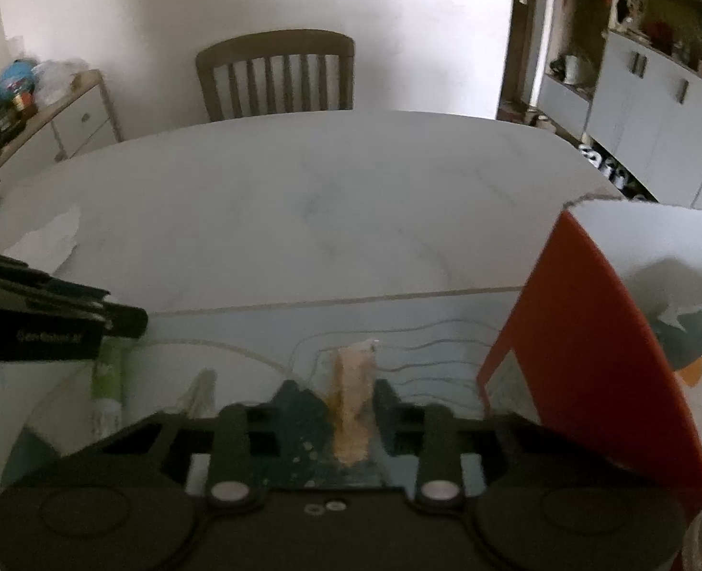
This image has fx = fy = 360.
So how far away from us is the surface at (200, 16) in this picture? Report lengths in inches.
28.8 in
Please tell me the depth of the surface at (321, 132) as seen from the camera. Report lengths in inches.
14.1 in
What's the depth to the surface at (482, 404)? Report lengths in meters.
0.165 m
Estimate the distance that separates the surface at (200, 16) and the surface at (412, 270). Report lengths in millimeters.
1026 mm
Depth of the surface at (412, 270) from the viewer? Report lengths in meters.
0.225 m
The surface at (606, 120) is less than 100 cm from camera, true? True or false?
false
